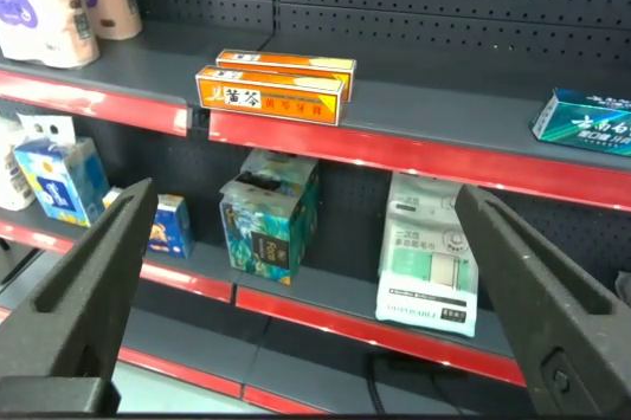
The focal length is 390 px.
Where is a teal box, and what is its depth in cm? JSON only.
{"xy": [597, 123], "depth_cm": 41.8}
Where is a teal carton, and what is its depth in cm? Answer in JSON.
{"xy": [171, 240], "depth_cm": 77.8}
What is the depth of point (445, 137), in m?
0.445
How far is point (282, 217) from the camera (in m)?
0.651
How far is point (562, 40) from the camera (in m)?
0.593
